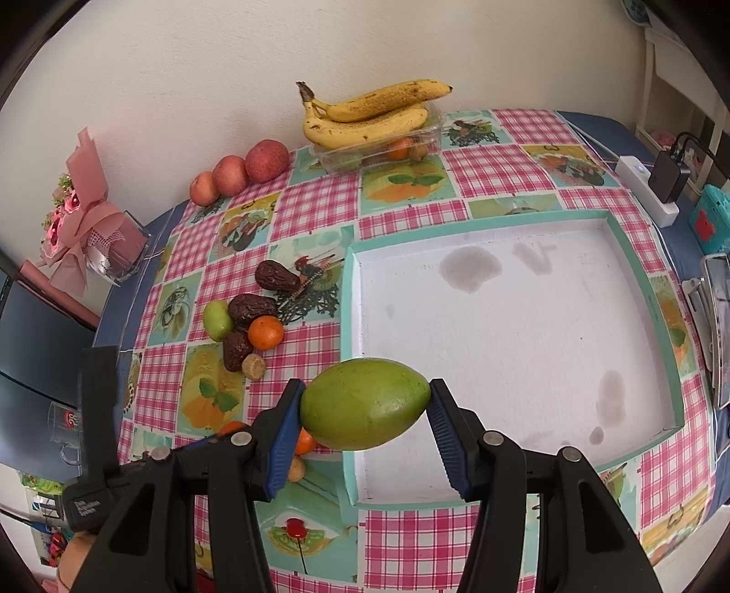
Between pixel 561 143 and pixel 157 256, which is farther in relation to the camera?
pixel 157 256

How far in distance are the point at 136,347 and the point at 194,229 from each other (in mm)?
238

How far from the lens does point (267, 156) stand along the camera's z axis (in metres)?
0.385

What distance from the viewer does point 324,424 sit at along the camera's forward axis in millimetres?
95

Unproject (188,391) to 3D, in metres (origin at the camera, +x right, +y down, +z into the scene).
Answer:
(-0.214, 0.094, 0.284)

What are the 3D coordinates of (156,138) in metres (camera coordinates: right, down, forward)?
(-0.438, -0.369, 0.379)

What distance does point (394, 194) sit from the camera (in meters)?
0.309

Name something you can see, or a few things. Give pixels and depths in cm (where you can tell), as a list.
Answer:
- tray (639, 273)
- large green mango (365, 403): 9.4 cm
- bananas (369, 114): 31.0 cm
- clear plastic box (429, 136)

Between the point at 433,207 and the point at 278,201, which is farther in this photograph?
the point at 278,201

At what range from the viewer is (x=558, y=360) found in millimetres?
185

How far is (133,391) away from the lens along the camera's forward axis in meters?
0.318

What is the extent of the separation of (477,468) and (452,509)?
5.77 inches

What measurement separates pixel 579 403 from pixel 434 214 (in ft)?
0.764

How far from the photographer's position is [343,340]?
0.730 ft

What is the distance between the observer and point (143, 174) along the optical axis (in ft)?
1.469

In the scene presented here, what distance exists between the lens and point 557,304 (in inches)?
8.03

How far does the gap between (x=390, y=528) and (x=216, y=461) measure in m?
0.176

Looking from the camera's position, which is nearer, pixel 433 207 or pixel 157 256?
pixel 433 207
